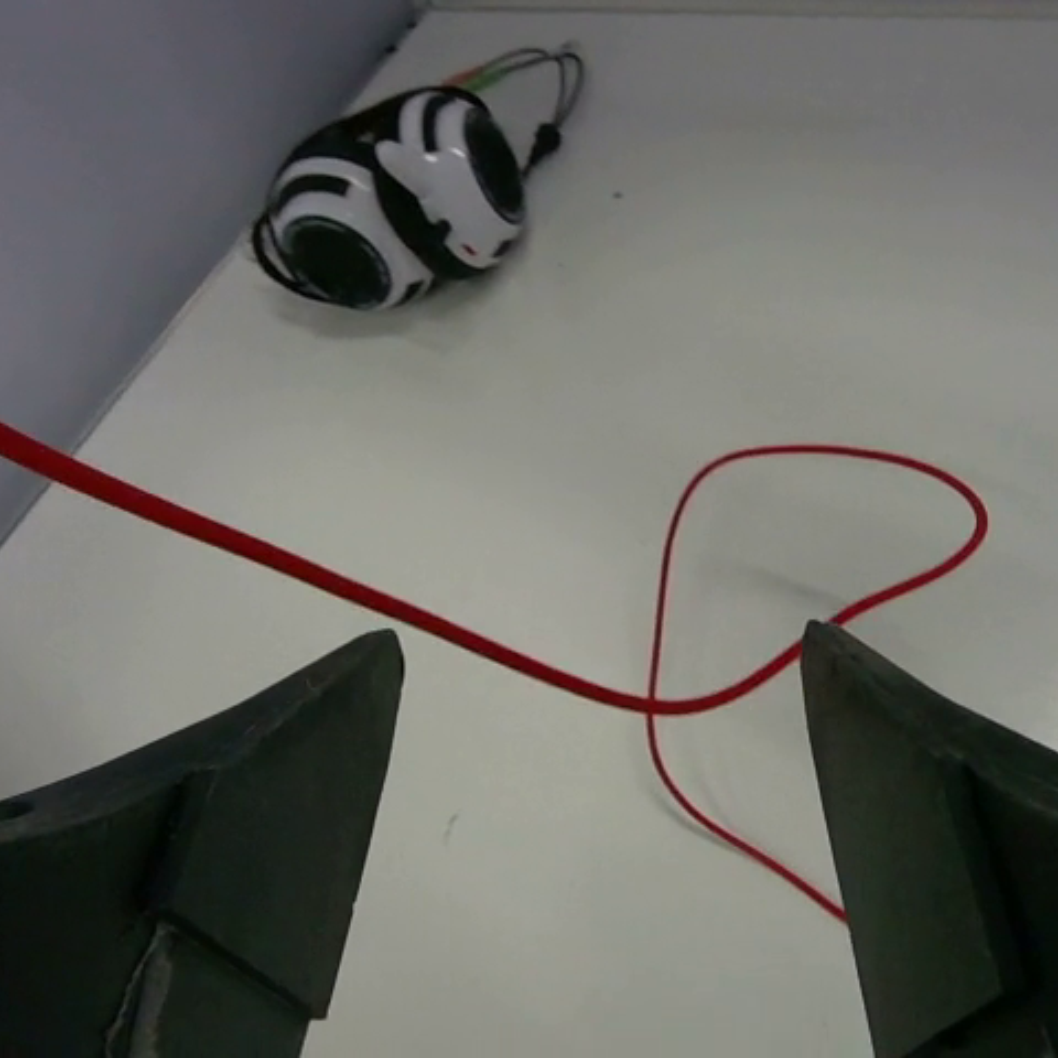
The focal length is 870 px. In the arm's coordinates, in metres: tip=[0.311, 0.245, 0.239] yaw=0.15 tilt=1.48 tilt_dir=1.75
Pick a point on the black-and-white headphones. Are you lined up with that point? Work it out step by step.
Black-and-white headphones: at (397, 199)
Where the gripper would land if lowered straight down: (823, 891)
Gap right in the image ≈ -0.161 m
Gap up in the image ≈ 0.342 m
Image right, in the arm's axes = (cos(yaw), sin(yaw)) = (cos(0.15), sin(0.15)) = (0.989, 0.149)
Image up, in the arm's axes = (-sin(yaw), cos(yaw)) = (-0.149, 0.989)
Move = gap right × image right + gap up × image up = -0.161 × (0.989, 0.149) + 0.342 × (-0.149, 0.989) = (-0.210, 0.314) m
Goal = tip + move = (0.311, 0.245) + (-0.210, 0.314) = (0.101, 0.559) m
Distance to move = √((-0.210)² + 0.314²) = 0.378 m
Lined up (within 0.02 m)? 0.378 ≥ 0.02, so no
